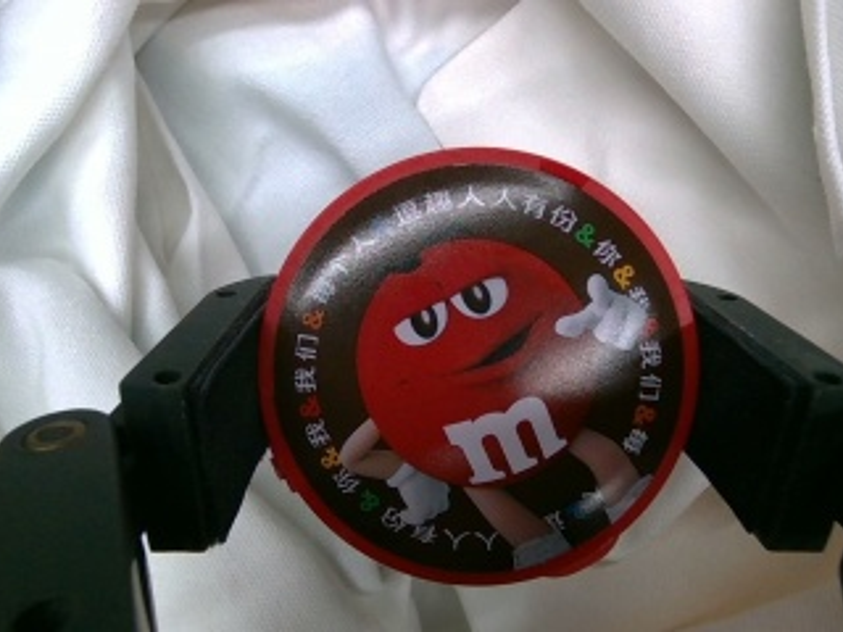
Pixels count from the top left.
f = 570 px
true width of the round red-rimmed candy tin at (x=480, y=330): 6 centimeters.
